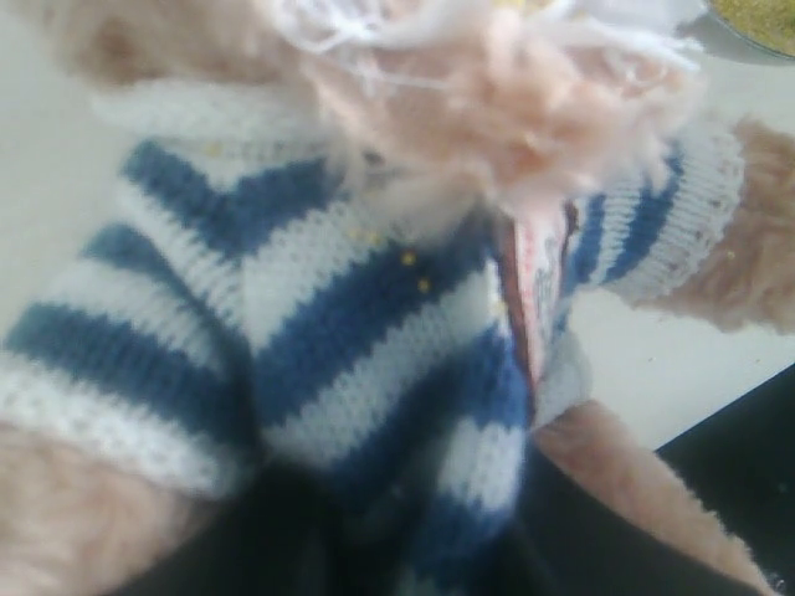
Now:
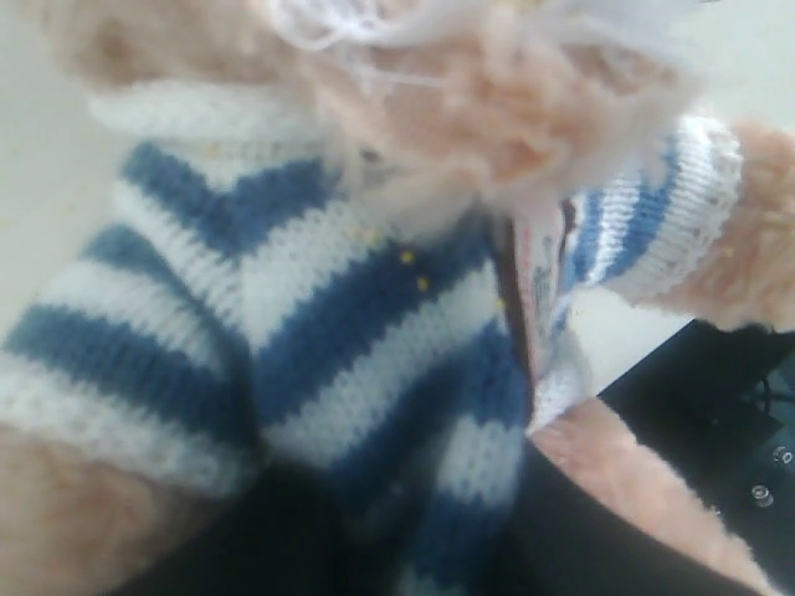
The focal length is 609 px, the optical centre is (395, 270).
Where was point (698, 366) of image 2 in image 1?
[770, 428]
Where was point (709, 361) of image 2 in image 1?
[782, 425]
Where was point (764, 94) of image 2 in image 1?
out of view
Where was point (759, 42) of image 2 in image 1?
out of view
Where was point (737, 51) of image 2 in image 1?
out of view
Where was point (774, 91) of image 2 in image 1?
out of view
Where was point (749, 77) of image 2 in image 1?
out of view
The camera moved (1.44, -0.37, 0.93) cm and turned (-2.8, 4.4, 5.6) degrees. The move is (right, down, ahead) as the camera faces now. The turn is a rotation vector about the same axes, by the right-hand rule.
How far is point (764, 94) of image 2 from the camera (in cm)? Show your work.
In image 1: out of view, so can't triangulate
Depth ~ 30.1 cm
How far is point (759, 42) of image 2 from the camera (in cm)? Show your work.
In image 1: out of view, so can't triangulate
Depth ~ 29.1 cm
